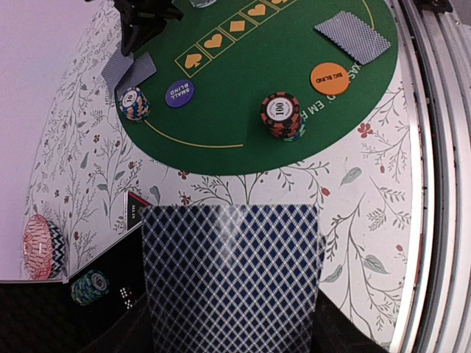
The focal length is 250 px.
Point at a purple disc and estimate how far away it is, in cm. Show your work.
Pixel: (179, 93)
Endpoints: (168, 105), (191, 82)
Span in the image = √((191 - 168)² + (105 - 82)²) = 33 px
Physical span ≈ 4.7 cm
Depth = focal length · physical span / span in the image = 250 · 4.7 / 33 = 35.6 cm
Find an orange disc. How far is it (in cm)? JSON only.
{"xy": [330, 78], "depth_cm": 27.9}
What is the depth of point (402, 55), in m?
0.261
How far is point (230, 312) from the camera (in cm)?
7.2
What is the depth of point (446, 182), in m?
0.215
